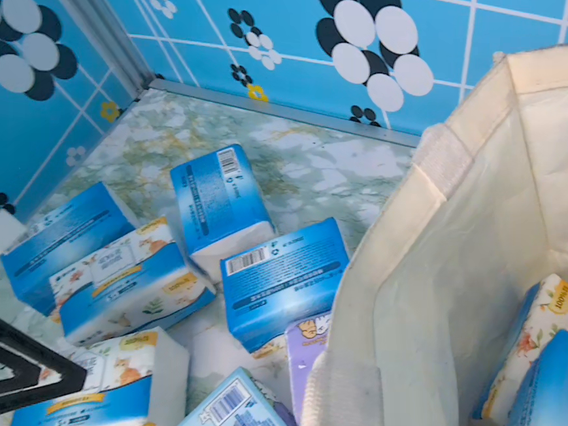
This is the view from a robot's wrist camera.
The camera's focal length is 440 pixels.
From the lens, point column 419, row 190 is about 25.1 cm away.
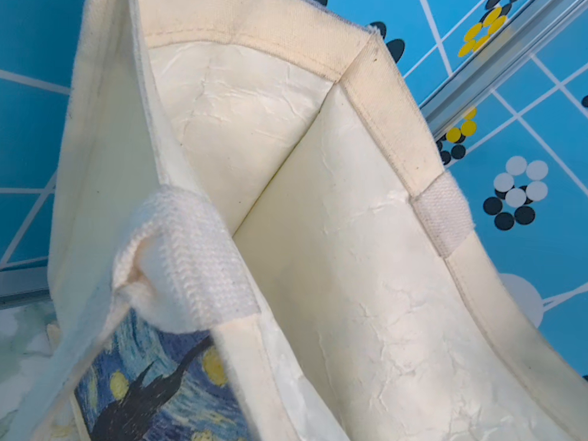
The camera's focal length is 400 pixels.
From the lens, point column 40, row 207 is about 28.8 cm away.
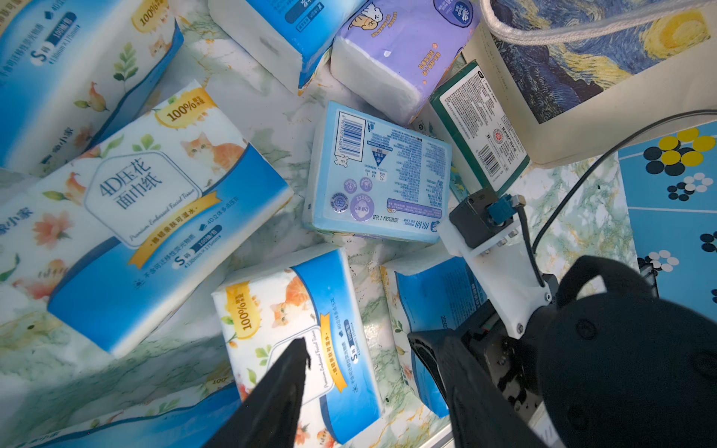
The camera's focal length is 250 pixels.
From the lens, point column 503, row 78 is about 32.9 cm away.
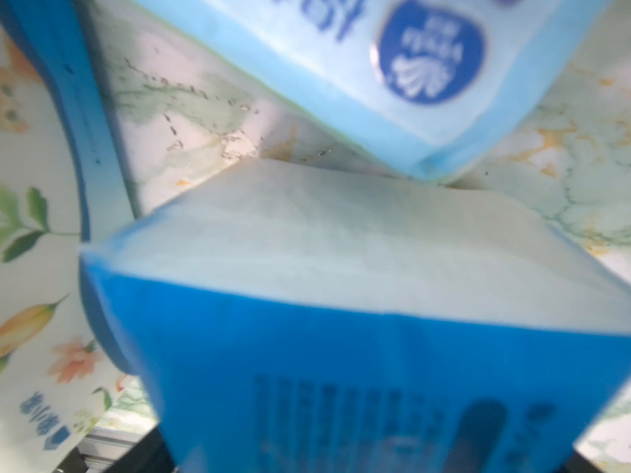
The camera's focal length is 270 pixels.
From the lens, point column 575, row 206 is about 8.7 cm away.
